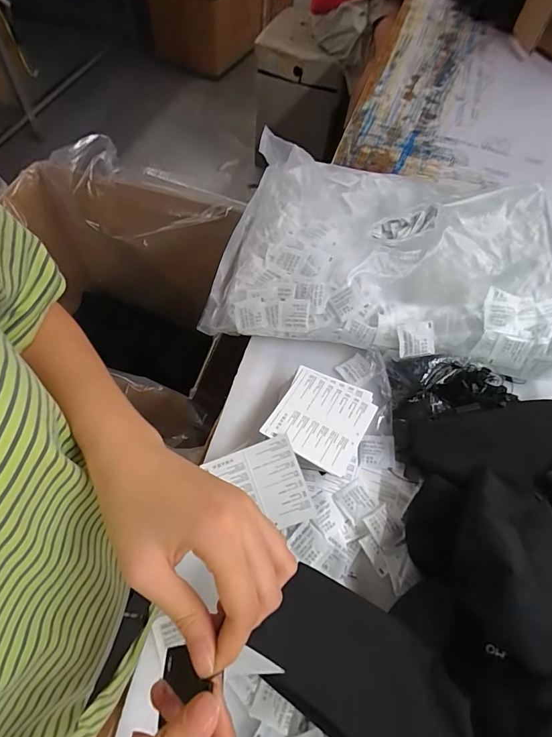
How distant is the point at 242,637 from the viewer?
0.182 metres

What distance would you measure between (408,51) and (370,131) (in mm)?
566

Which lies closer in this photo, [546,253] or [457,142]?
[546,253]

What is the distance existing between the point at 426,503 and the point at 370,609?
0.440 ft

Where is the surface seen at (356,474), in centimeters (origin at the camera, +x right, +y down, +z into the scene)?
(9.2, 12.2, 45.1)

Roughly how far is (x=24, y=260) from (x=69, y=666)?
282mm

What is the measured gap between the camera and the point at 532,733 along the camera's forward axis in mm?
262

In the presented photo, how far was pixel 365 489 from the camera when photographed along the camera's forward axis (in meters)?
0.440

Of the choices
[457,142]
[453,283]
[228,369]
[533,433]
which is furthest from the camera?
[457,142]

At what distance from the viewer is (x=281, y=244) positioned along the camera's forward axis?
1.805 ft

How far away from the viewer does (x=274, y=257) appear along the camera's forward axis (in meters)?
0.543

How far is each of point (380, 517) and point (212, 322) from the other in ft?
1.090

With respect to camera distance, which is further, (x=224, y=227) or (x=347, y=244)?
(x=224, y=227)

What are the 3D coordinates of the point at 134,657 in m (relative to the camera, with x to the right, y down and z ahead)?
(-0.116, 0.238, 0.308)

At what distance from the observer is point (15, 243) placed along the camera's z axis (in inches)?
11.29

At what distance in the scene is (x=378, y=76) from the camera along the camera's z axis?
106.4cm

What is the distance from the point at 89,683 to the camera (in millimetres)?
261

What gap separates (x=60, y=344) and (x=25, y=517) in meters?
0.153

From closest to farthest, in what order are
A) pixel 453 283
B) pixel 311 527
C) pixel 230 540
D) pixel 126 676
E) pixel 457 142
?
1. pixel 230 540
2. pixel 126 676
3. pixel 311 527
4. pixel 453 283
5. pixel 457 142

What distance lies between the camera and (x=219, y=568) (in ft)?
0.597

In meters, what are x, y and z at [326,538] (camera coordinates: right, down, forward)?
(0.052, 0.174, 0.396)

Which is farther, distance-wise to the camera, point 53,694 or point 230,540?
point 53,694

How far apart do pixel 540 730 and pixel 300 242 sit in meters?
0.520
